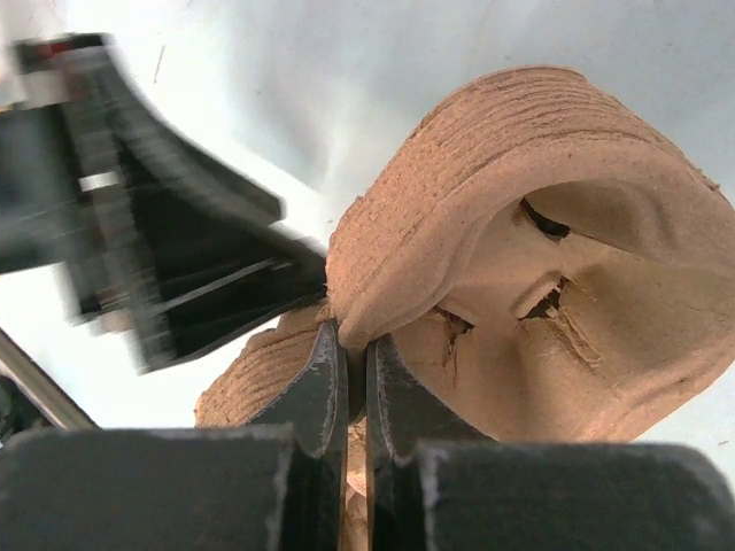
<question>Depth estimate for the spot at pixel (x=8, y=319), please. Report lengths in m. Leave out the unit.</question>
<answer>0.474</answer>
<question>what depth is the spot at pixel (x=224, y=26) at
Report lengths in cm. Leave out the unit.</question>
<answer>30.3</answer>
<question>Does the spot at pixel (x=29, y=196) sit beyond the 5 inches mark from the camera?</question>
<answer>yes</answer>
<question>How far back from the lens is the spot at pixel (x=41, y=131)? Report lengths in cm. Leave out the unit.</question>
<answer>14.8</answer>
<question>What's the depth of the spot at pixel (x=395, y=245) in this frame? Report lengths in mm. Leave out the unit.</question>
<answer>112</answer>
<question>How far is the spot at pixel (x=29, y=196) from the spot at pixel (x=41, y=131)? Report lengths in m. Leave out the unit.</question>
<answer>0.026</answer>
